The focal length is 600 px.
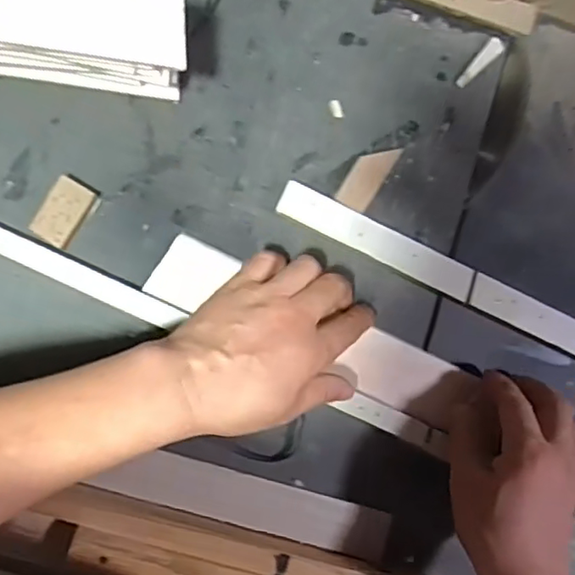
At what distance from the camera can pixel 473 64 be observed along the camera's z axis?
0.49m

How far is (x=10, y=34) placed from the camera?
398 millimetres

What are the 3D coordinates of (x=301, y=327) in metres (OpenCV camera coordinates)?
(0.009, 0.027, 0.402)

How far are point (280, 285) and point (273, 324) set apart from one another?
3.2cm

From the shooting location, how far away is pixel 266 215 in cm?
48.1

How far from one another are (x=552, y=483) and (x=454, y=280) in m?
0.16

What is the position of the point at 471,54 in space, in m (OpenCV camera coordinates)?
(0.152, -0.191, 0.495)

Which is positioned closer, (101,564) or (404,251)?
(101,564)

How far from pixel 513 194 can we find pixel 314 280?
0.20m

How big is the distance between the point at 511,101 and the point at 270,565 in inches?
16.14

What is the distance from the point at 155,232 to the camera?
0.47 m

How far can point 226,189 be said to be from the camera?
1.564ft

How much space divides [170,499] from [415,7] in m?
0.44

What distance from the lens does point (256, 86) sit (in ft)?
1.58

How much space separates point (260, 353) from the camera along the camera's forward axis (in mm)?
382

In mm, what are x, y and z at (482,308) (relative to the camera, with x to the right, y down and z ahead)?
(155, 16, 477)

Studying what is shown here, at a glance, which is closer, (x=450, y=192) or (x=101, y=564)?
(x=101, y=564)

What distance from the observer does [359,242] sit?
471 millimetres

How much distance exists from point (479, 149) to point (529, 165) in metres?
0.04

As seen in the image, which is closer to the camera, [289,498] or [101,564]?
[101,564]

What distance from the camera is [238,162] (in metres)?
0.48
